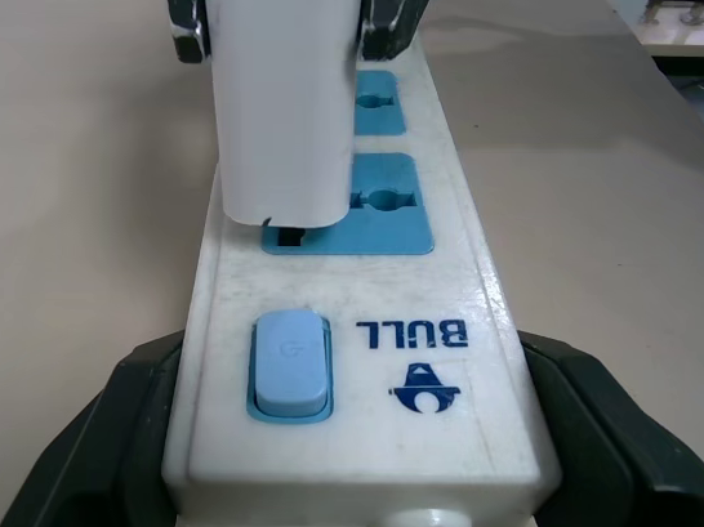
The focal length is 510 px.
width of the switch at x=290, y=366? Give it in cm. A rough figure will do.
Around 1 centimeter.

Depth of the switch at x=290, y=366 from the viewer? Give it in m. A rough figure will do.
Around 0.08 meters.

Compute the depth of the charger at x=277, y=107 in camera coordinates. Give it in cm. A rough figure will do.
Around 7 centimeters.

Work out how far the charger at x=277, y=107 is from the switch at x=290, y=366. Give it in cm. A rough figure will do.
Around 4 centimeters.

